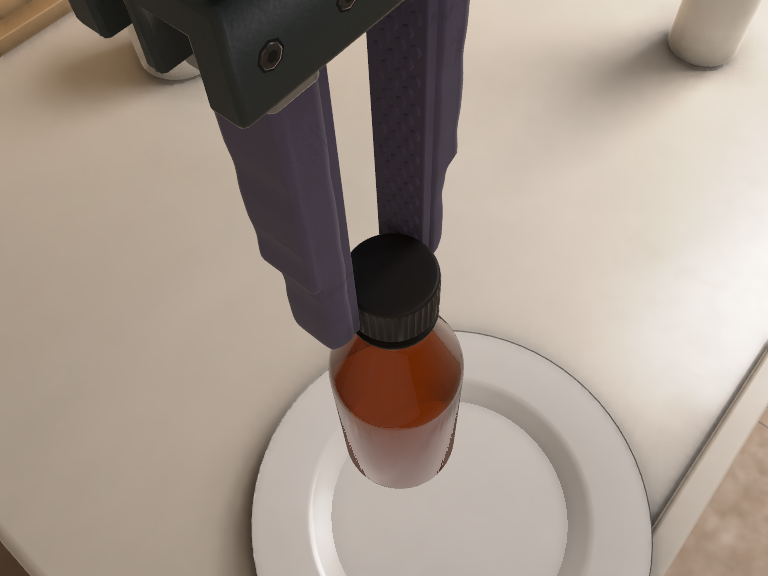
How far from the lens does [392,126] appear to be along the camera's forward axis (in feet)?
0.577

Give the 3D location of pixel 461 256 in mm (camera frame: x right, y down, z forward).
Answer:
(64, -26, 594)

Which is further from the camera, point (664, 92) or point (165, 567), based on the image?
point (664, 92)

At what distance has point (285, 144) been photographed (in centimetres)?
12.6

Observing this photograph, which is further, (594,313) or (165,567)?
(594,313)

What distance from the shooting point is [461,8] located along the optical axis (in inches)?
5.82

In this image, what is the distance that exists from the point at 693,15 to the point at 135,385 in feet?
1.917

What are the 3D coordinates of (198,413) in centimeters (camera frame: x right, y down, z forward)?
(-13.6, 9.2, 53.0)

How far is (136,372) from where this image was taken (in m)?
0.549

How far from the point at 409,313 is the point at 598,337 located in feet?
1.286

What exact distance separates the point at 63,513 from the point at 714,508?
1.236 meters

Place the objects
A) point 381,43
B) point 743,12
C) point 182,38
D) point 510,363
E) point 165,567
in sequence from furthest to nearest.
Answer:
point 743,12 → point 510,363 → point 165,567 → point 381,43 → point 182,38

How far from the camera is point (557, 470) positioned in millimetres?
495

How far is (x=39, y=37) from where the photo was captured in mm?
748

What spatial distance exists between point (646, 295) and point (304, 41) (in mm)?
522

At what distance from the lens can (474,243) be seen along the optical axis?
1.971 feet

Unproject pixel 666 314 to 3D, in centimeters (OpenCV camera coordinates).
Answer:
(22.0, 2.1, 56.1)

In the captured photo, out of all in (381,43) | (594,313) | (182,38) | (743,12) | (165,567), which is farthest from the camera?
(743,12)

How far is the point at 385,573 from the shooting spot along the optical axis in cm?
46.5

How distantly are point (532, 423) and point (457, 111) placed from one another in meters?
0.372

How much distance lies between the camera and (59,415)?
533 mm

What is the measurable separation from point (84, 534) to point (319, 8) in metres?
0.482

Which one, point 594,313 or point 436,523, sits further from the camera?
point 594,313
